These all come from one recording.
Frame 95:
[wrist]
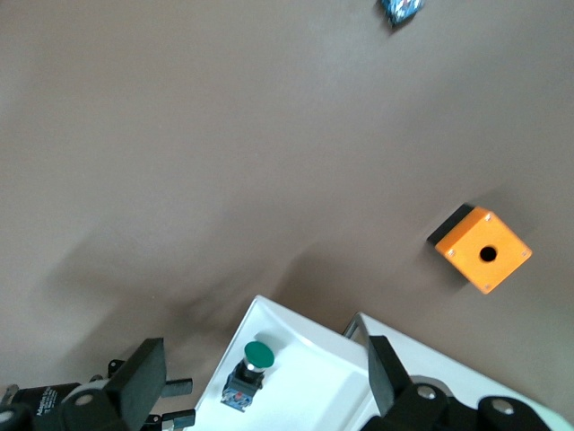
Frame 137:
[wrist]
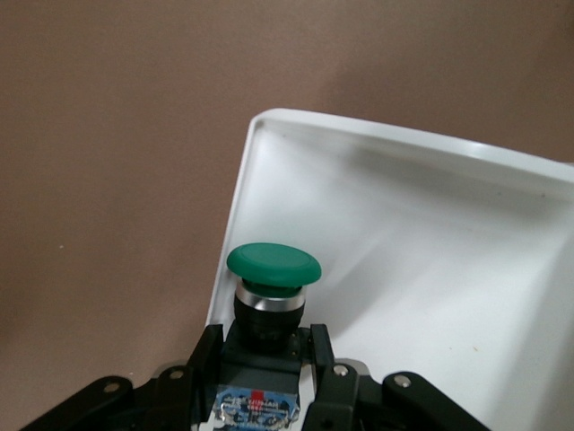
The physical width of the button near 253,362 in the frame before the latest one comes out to 3.5 centimeters.
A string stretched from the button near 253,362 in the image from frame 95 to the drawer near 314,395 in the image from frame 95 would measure 10.2 centimeters.
